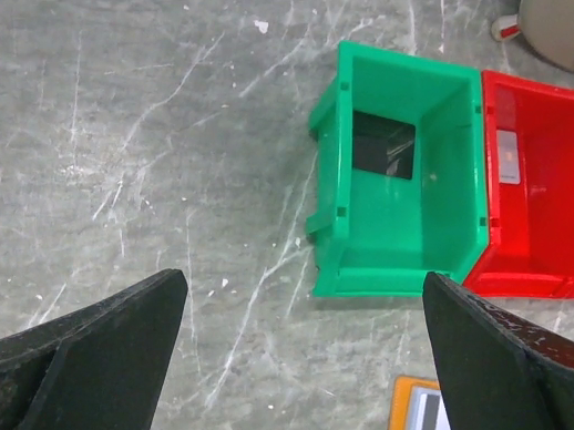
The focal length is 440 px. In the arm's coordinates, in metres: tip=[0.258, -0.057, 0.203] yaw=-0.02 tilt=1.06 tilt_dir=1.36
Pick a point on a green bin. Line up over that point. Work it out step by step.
Green bin: at (396, 123)
Spot straight below the gripper: (243, 292)
Error right in the image: about 0.134 m
Error up in the image: about 0.154 m
Image right, in the arm's axes = (cos(yaw), sin(yaw)) = (cos(-0.02), sin(-0.02)) = (1.000, -0.020)
Image up, in the arm's axes = (-sin(yaw), cos(yaw)) = (0.020, 1.000)
Move = error right * image right + error up * image up = 0.134 * (1.000, -0.020) + 0.154 * (0.020, 1.000) = (0.137, 0.151) m
Target = tip + move = (0.258, -0.057) + (0.137, 0.151) = (0.395, 0.094) m
Distance to move = sqrt(0.137^2 + 0.151^2) = 0.204 m
Lined up before the move (within 0.02 m)? 0.204 >= 0.02, so no
